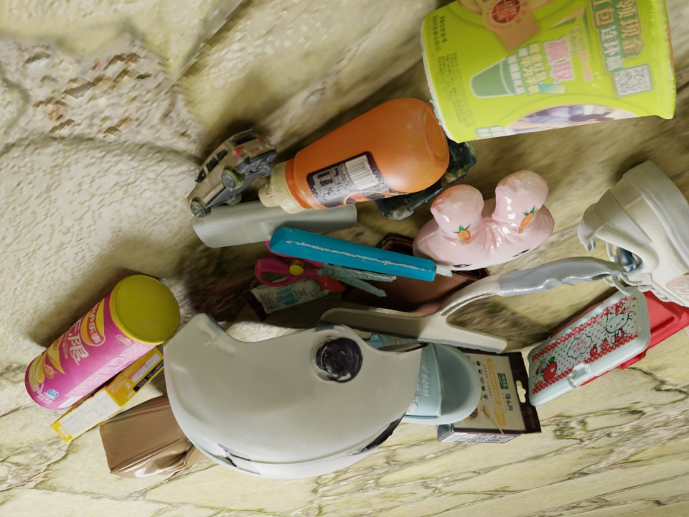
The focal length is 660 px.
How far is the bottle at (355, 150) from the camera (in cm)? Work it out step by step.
Edge pixels: (259, 189), (449, 151)
Physical span parallel to the image plane ≈ 14.3 cm
Span in the image = √((449 − 259)² + (189 − 151)²) = 194 px
Distance from the camera = focal length × physical span ÷ span in the image = 660 × 14.3 ÷ 194 = 48.6 cm
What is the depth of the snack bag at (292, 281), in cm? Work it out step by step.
Edge pixels: (244, 293), (324, 265)
Physical span parallel to the image plane ≈ 8.5 cm
Span in the image = √((324 − 244)² + (293 − 265)²) = 85 px
Distance from the camera = focal length × physical span ÷ span in the image = 660 × 8.5 ÷ 85 = 66.0 cm
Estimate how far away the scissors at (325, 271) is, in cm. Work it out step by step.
Edge pixels: (254, 267), (386, 294)
Physical span parallel to the image plane ≈ 12.4 cm
Span in the image = √((386 − 254)² + (294 − 267)²) = 135 px
Distance from the camera = focal length × physical span ÷ span in the image = 660 × 12.4 ÷ 135 = 60.6 cm
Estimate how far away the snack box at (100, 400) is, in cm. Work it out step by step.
Edge pixels: (58, 435), (163, 358)
Physical span parallel to the image plane ≈ 15.2 cm
Span in the image = √((163 − 58)² + (435 − 358)²) = 130 px
Distance from the camera = focal length × physical span ÷ span in the image = 660 × 15.2 ÷ 130 = 77.2 cm
